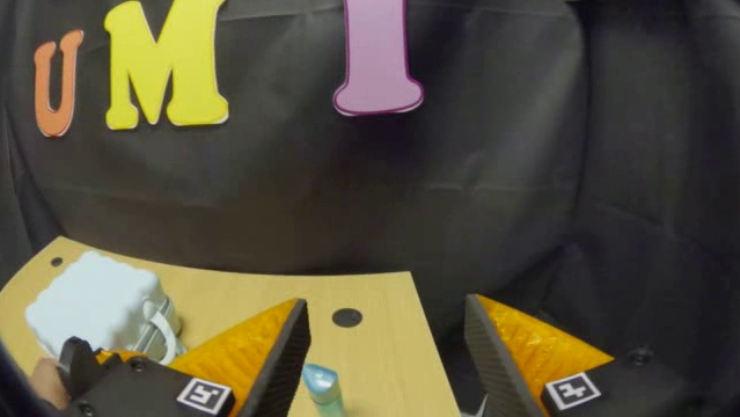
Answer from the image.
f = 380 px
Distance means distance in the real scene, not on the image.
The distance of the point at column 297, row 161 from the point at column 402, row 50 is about 0.313m.
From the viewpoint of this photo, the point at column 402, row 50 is 0.647m away.
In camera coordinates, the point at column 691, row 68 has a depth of 0.452m.
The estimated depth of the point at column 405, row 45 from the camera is 0.646m.
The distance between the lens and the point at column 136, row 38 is 0.614m.
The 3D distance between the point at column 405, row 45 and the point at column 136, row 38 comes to 0.572m.
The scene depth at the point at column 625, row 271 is 0.686m.
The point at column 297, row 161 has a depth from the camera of 0.718m.
